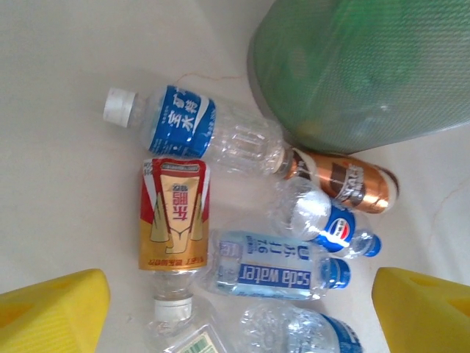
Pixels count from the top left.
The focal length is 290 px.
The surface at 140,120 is 4.9 cm above the floor.
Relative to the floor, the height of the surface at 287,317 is 6.0 cm.
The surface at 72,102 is 0.0 cm above the floor.
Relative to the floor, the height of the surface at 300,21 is 10.7 cm.
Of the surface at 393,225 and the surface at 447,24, the surface at 393,225 is lower.
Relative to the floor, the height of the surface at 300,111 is 5.7 cm.
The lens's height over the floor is 28.4 cm.
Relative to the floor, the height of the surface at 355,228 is 5.6 cm.
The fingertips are 19.5 cm off the floor.
